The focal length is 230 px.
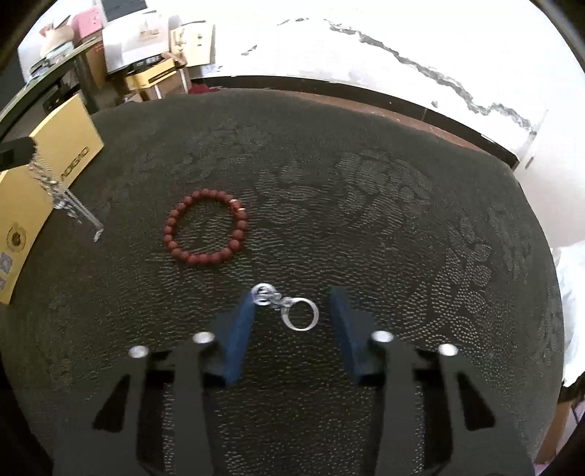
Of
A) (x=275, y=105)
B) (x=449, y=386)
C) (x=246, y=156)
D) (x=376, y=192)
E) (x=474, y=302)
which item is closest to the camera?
(x=449, y=386)

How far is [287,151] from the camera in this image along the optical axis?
0.194 meters

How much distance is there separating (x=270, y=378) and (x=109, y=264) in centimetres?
14.8

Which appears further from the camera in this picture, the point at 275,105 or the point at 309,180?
the point at 275,105

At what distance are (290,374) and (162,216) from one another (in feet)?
0.481

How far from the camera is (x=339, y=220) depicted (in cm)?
15.3

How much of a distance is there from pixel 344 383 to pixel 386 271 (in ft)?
0.239

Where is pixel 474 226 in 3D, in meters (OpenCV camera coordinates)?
(0.161, -0.012, 0.152)

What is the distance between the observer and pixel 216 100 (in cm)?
26.9

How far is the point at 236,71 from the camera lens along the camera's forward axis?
3.952 feet

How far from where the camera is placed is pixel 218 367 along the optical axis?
0.065 m

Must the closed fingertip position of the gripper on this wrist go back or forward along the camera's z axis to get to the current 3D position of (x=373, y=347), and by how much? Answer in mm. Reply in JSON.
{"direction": "back", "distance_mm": 55}

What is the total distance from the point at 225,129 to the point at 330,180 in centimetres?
13.6

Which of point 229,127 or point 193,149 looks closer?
point 193,149

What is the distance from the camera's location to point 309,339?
11.2cm

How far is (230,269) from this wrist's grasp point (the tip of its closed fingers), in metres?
0.045

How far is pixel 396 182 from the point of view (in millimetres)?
175

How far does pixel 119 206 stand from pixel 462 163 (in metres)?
0.375

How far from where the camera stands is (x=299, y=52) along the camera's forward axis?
100.0 cm

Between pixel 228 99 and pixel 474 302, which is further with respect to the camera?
pixel 228 99

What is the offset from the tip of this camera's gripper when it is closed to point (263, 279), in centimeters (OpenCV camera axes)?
(-1.9, -1.3, 0.1)

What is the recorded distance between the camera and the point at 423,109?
1029mm

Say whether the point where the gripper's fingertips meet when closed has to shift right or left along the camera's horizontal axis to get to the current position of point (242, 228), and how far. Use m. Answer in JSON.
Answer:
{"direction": "left", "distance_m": 0.035}

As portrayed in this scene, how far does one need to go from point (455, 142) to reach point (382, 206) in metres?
1.368

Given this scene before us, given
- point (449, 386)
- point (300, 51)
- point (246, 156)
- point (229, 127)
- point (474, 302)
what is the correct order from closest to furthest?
1. point (449, 386)
2. point (474, 302)
3. point (246, 156)
4. point (229, 127)
5. point (300, 51)

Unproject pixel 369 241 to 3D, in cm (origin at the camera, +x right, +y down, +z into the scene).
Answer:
(5.0, 0.1, 14.5)

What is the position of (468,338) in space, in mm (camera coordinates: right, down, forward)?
(117, 66, 105)
